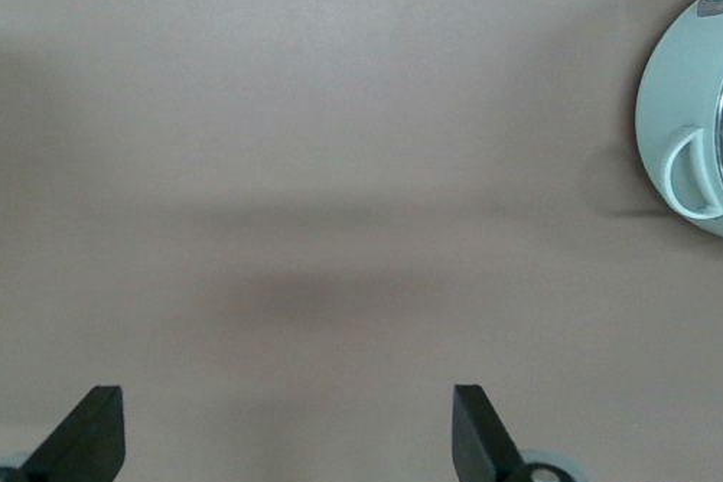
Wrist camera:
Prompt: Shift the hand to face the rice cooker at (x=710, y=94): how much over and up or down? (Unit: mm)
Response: 296 to the right, 109 up

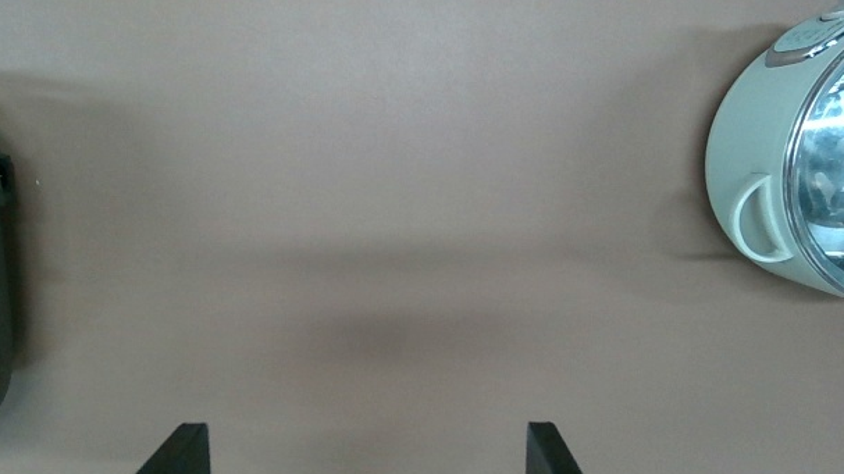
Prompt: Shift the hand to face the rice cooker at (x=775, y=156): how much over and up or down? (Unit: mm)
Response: 297 to the right, 98 up

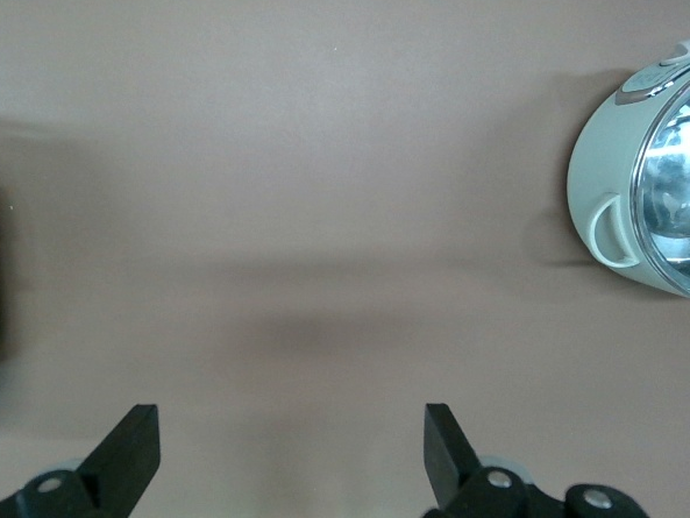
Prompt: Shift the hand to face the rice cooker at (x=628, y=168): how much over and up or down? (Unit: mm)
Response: 292 to the right, 109 up

